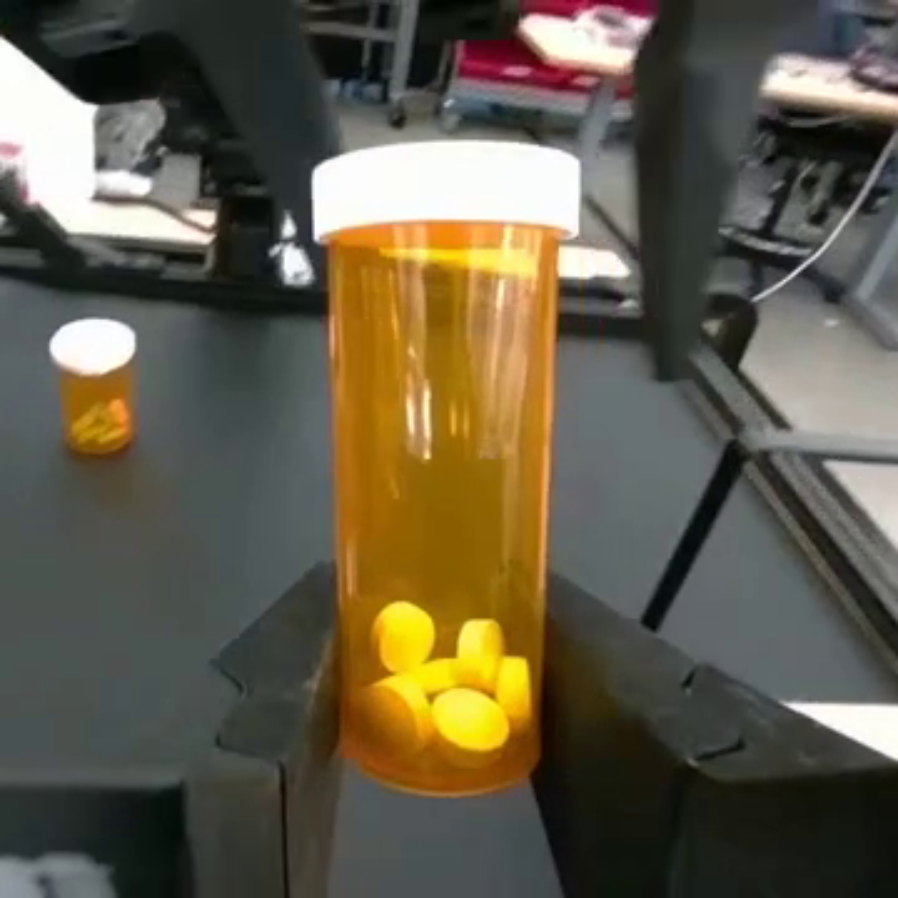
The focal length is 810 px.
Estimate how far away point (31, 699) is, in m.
0.350
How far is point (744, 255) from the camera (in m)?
3.180
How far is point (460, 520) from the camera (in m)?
0.081
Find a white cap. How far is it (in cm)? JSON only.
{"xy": [502, 183], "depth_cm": 7.6}
